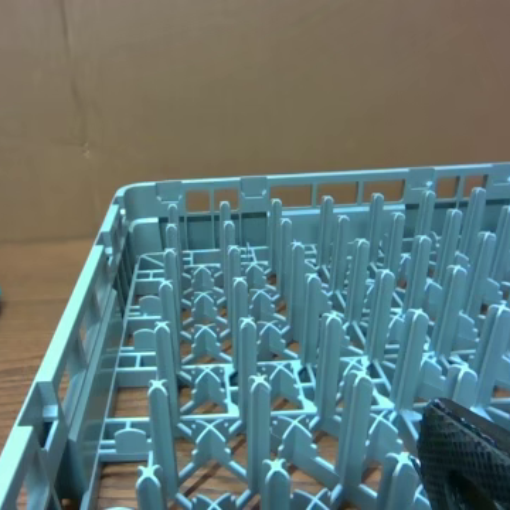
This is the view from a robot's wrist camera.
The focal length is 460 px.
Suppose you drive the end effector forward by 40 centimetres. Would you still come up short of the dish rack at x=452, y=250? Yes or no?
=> No
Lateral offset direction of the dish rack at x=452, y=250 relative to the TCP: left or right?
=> That's right.
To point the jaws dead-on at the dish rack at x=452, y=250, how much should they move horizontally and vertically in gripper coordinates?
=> You'd move 23.9 centimetres right and 10.6 centimetres down.
